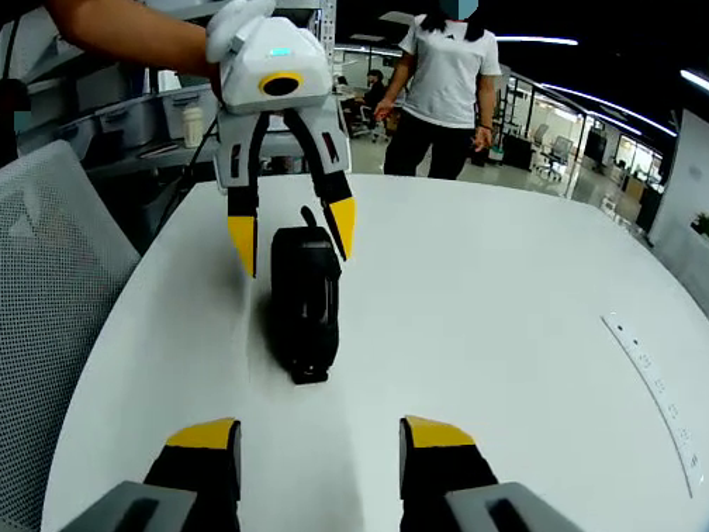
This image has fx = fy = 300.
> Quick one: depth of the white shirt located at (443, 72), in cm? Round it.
110 cm
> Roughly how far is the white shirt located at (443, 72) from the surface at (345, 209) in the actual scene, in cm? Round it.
128 cm
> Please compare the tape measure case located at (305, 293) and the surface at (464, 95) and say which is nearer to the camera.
the tape measure case located at (305, 293)
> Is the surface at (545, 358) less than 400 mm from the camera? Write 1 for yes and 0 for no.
1
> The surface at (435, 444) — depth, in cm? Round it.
8 cm
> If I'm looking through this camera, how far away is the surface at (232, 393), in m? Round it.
0.18 m
